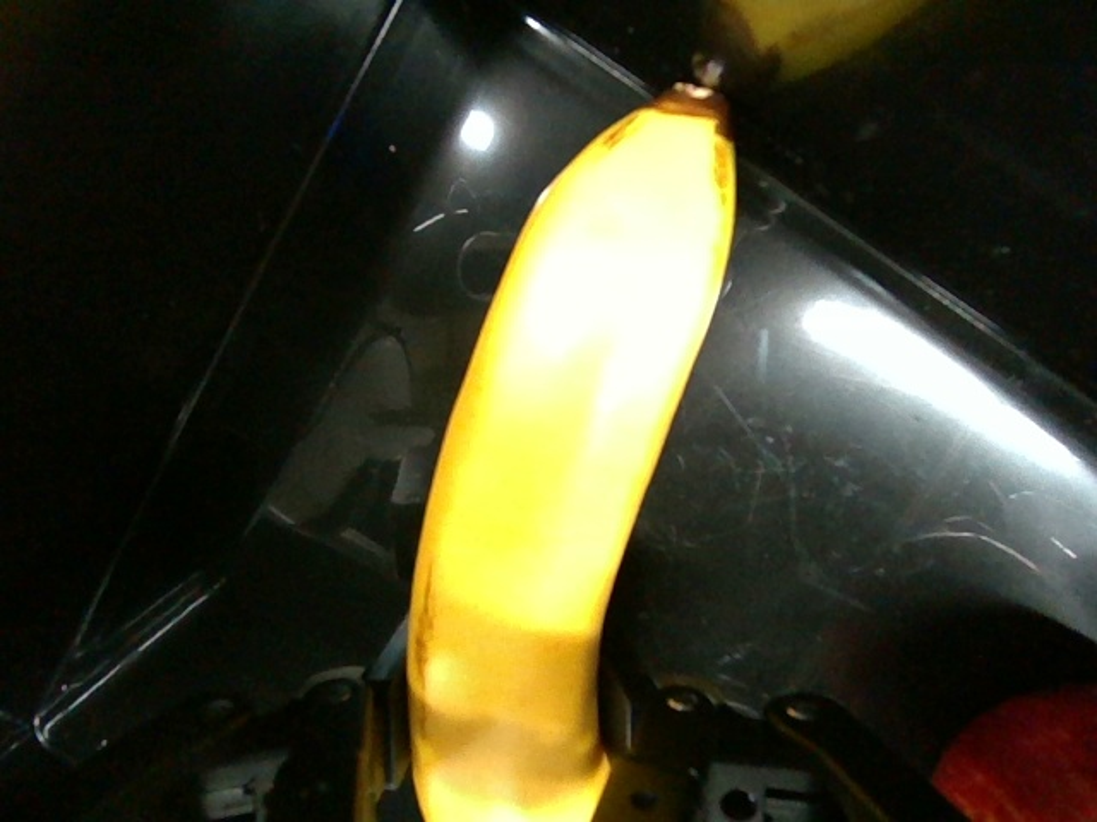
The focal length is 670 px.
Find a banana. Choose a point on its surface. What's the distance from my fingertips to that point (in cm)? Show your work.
Where the fingertips would meet: pixel (512, 669), depth ≈ 16.4 cm
Banana: pixel (604, 303), depth ≈ 10.0 cm
Forward = object depth − fingertip depth = 10.0 − 16.4 = -6.4 cm
Right of the fingertips ≈ 1.8 cm
Down from the fingertips ≈ -7.9 cm
Distance = √(forward² + right² + down²) = √((-6.4)² + 1.8² + (-7.9)²) = 10.3 cm
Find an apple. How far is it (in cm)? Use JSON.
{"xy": [1022, 762], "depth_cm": 13.0}
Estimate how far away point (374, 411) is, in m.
0.152
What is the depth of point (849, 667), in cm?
15.3
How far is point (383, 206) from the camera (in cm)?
14.1
